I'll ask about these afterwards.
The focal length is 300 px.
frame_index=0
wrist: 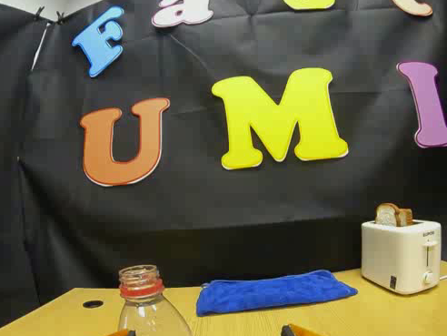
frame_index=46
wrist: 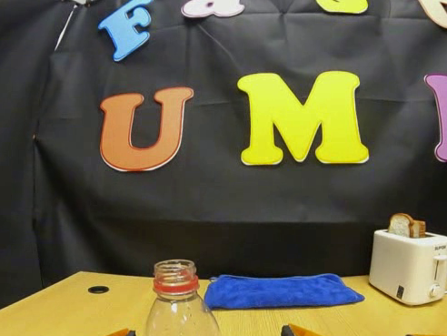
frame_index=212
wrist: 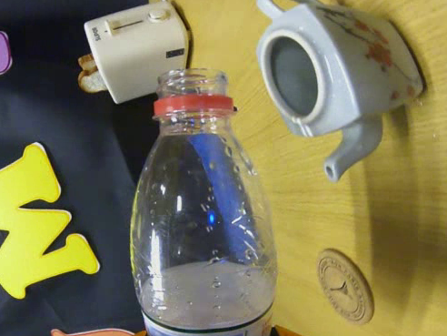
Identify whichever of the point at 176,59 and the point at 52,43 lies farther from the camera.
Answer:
the point at 52,43
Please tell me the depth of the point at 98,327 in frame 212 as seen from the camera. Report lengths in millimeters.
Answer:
around 569 millimeters
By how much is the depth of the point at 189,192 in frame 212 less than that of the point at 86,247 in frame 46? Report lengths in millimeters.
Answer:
701 millimeters
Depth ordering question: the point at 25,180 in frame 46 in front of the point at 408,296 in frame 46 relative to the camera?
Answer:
no
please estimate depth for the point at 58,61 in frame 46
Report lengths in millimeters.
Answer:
around 933 millimeters
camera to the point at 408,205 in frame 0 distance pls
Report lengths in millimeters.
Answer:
around 696 millimeters
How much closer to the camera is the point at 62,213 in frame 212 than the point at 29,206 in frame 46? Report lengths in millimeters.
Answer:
212 millimeters
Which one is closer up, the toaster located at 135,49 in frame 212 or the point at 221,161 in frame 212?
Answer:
the point at 221,161 in frame 212
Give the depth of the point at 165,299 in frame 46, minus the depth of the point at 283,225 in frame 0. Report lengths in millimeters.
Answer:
-542 millimeters
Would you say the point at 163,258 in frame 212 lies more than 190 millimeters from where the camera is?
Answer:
no
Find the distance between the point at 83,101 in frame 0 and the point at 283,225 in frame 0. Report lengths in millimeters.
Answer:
around 772 millimeters
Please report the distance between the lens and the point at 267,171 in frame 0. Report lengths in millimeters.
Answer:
around 746 millimeters
